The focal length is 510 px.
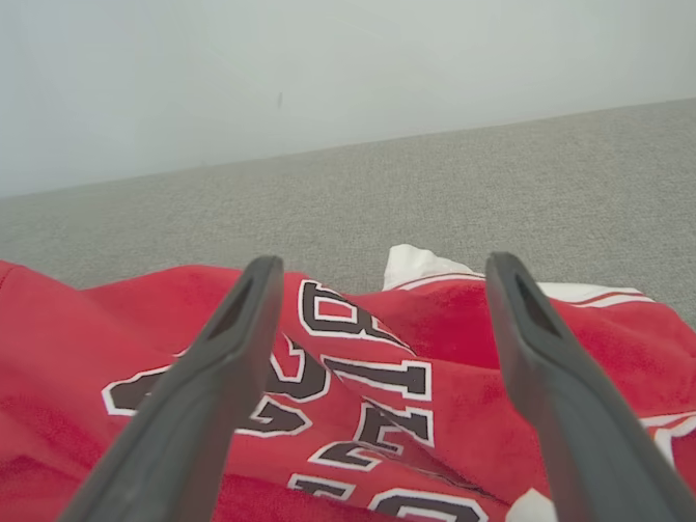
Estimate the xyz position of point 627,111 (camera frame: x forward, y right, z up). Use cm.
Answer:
(42.8, 25.1, 13.5)

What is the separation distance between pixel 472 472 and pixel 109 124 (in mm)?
611

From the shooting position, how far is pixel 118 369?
0.23 meters

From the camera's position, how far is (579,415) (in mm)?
70

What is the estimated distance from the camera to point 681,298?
0.24m

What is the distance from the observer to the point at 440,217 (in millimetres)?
328

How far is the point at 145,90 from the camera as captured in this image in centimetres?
59.9

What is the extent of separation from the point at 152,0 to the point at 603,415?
1.974ft

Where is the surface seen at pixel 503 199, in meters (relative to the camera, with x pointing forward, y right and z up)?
(0.330, 0.105, 0.041)

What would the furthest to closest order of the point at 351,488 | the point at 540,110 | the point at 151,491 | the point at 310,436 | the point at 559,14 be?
the point at 540,110
the point at 559,14
the point at 310,436
the point at 351,488
the point at 151,491

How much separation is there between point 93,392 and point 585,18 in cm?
55.4

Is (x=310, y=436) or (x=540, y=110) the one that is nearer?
(x=310, y=436)

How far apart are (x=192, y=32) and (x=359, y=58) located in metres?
0.18

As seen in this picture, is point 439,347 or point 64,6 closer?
point 439,347

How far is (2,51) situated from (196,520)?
2.224 ft

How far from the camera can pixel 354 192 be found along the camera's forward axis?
0.38 meters

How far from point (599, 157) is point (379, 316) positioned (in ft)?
0.80

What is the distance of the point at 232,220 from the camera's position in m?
0.38

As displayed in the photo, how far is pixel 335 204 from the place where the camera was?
0.36m

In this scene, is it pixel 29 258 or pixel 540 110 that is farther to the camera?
pixel 540 110

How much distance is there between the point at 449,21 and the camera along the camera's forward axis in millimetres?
524

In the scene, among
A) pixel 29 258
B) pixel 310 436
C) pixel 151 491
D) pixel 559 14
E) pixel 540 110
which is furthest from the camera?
pixel 540 110

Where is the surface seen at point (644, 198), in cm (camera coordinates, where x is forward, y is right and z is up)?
(30.2, 18.9, 4.0)
